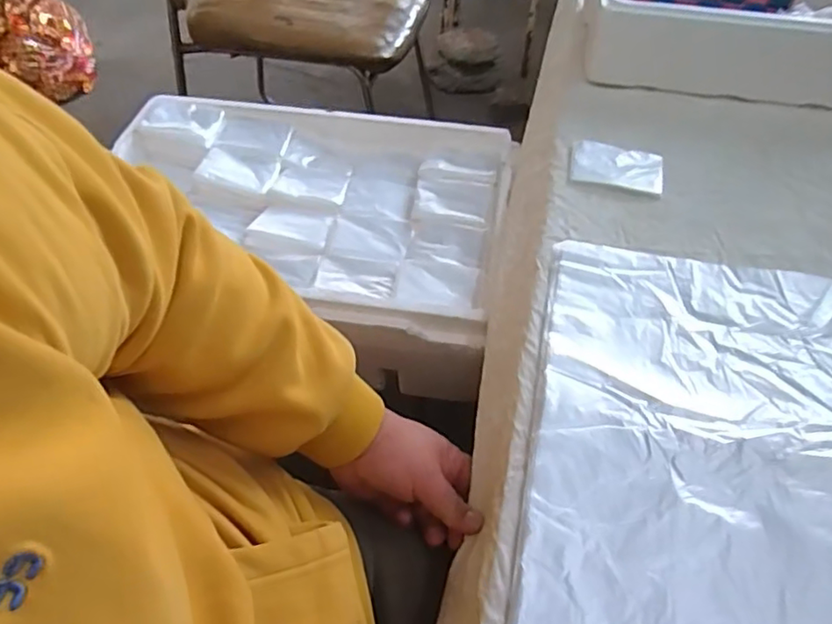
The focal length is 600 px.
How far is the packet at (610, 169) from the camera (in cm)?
59.2
